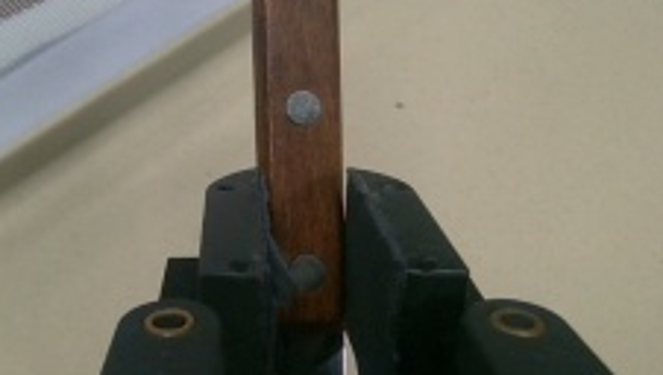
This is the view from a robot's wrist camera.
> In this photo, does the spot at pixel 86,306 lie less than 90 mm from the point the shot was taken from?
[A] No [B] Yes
A
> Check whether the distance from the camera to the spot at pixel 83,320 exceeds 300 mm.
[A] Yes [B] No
B
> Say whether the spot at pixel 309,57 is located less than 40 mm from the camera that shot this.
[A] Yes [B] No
B
